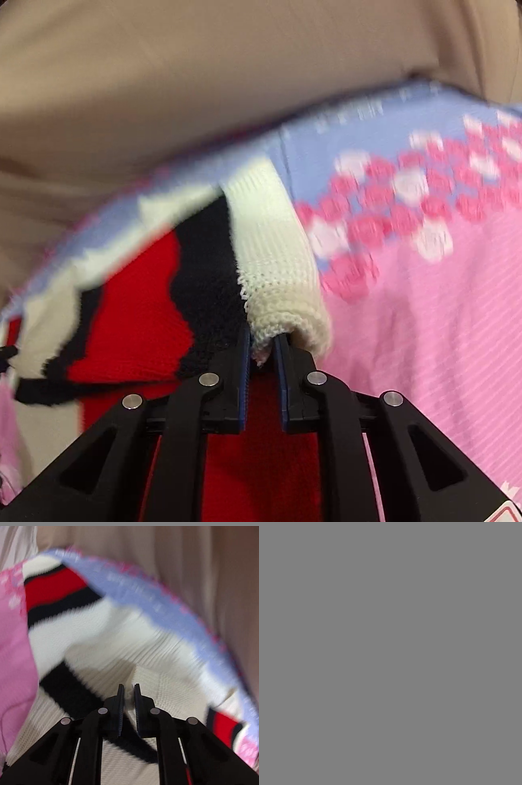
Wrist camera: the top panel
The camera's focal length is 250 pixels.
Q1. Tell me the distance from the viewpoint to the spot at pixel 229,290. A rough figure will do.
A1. about 6 inches

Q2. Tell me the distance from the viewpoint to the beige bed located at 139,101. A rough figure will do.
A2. about 9 inches

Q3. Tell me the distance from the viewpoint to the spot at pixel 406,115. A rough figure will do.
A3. about 9 inches

